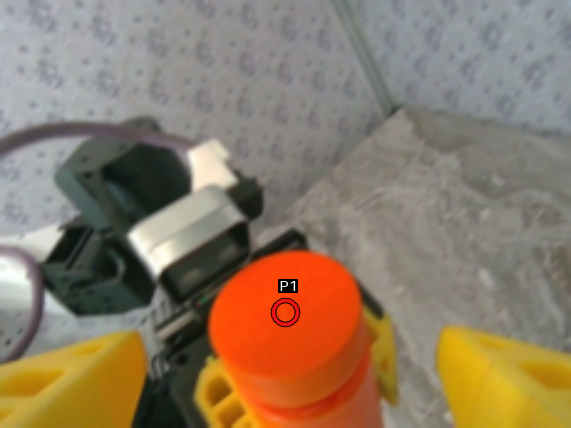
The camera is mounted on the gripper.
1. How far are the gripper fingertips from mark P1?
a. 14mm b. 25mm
a.
